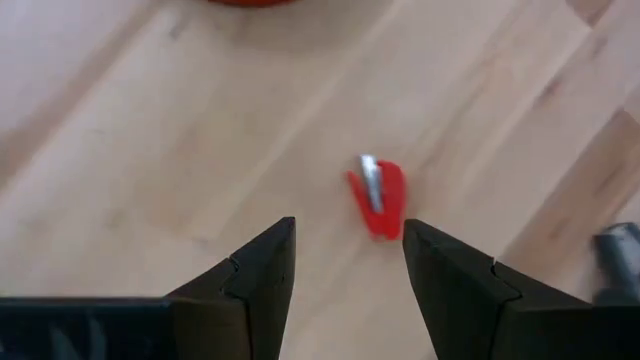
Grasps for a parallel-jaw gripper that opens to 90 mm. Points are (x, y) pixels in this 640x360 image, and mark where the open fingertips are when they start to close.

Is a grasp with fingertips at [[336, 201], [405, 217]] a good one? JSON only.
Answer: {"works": true}

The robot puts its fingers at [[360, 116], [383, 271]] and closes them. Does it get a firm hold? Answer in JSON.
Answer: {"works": true}

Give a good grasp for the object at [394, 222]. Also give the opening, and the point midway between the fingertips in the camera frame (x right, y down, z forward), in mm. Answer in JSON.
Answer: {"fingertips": [[331, 185], [416, 206]], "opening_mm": 48, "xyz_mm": [28, 7, 170]}

